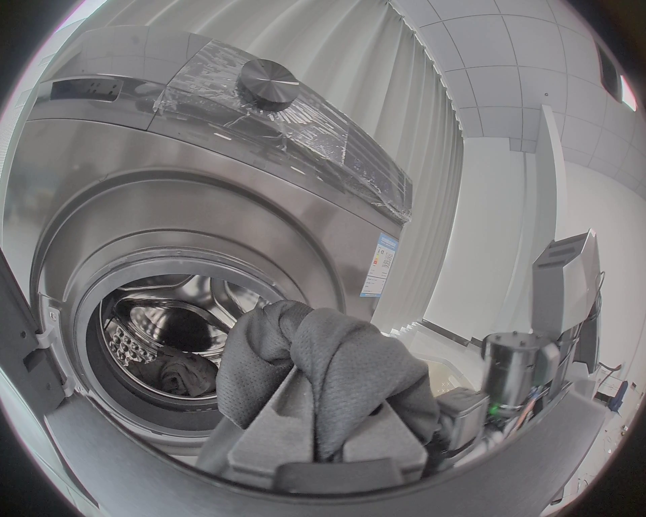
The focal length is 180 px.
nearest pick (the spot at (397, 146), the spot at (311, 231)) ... The spot at (311, 231)
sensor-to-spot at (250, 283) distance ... 17.1 centimetres
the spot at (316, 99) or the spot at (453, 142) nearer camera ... The spot at (316, 99)
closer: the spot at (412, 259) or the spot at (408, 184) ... The spot at (408, 184)
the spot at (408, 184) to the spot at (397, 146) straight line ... 83.0 centimetres
